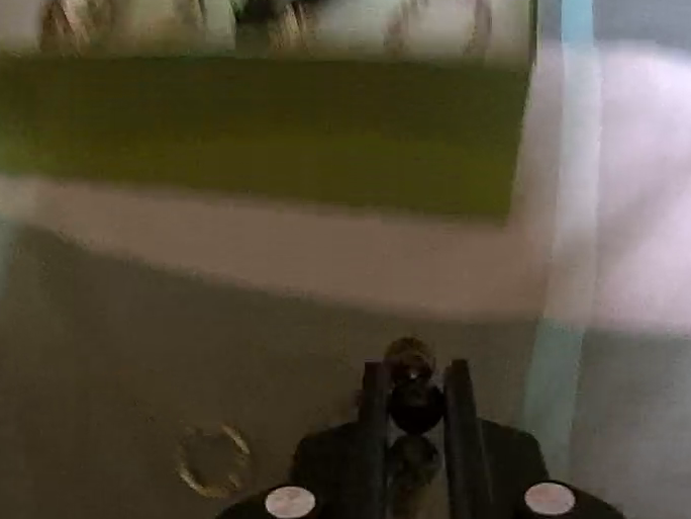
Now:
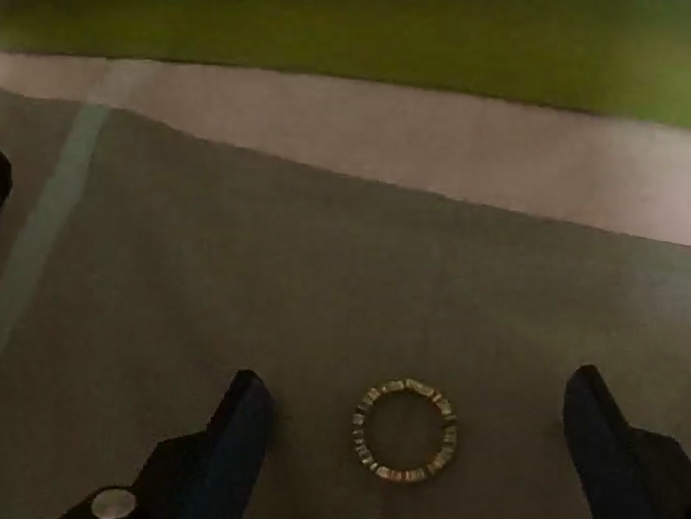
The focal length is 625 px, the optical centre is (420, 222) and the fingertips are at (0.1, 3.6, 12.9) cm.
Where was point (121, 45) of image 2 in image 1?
[26, 164]
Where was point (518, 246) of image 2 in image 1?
[300, 325]
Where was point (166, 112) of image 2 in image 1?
[60, 224]
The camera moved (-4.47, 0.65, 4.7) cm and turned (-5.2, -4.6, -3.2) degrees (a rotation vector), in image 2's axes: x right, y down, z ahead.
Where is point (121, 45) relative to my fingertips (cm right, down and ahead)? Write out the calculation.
In image 1: (26, 164)
Lens distortion: too large to triangulate
Estimated depth ≈ 17.6 cm
Right of the camera ≈ -9.5 cm
Down from the camera ≈ -5.6 cm
Offset = (right, down, depth) − fingertips = (-9.5, -5.6, 17.6) − (0.1, 3.6, 12.9) = (-9.6, -9.2, 4.7) cm
Would closing now pinch that exact spot? no
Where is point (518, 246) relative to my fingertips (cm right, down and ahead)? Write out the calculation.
In image 1: (300, 325)
Lens distortion: small
Without the rotation = (300, 325) rotated by (5.2, 4.6, 3.2) degrees = (348, 261)
Parallax in x = 348 − 518 = -170 px
Pixels from centre = 348 − 420 = -72 px
Depth = (focal length × move right − pixels from centre × move ahead) ÷ parallax = (625 × (-4.47) − (-72) × 4.7) ÷ (-170) = (-2793.75 − (-338.4)) ÷ (-170) = -2455.35 ÷ (-170) = 14.4 cm
Right of the camera = (x − centre x) × depth ÷ focal length = (518 − 420) × 14.4 ÷ 625 = 2.3 cm
Down from the camera = (y − centre y) × depth ÷ focal length = (246 − 222) × 14.4 ÷ 625 = 0.6 cm
Offset = (right, down, depth) − fingertips = (2.3, 0.6, 14.4) − (0.1, 3.6, 12.9) = (2.2, -3.0, 1.5) cm
Would closing now pinch that exact spot? no
